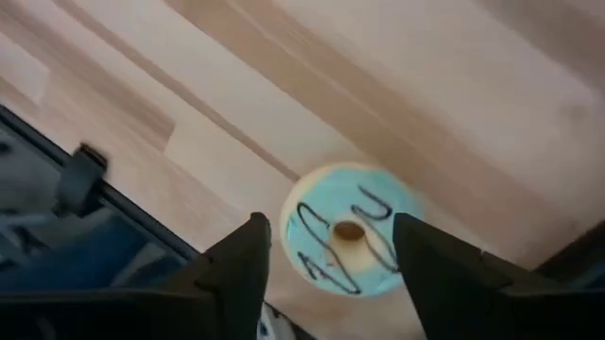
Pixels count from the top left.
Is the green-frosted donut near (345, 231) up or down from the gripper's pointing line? Down
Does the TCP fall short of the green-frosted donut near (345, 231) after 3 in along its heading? Nope
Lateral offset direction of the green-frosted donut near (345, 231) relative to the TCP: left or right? Right
